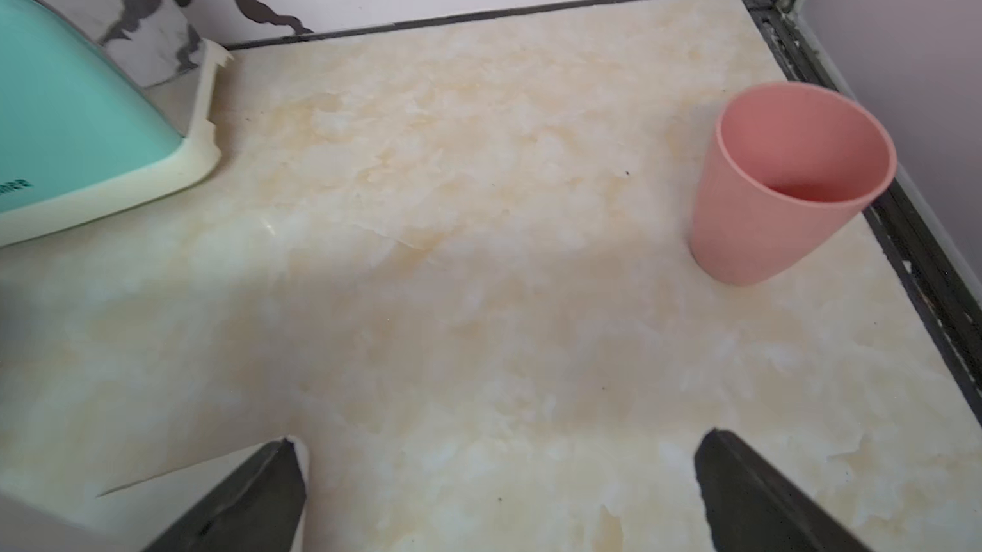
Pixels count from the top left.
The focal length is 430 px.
TCP correction for the pink cup ... right 17.0 cm and up 0.4 cm
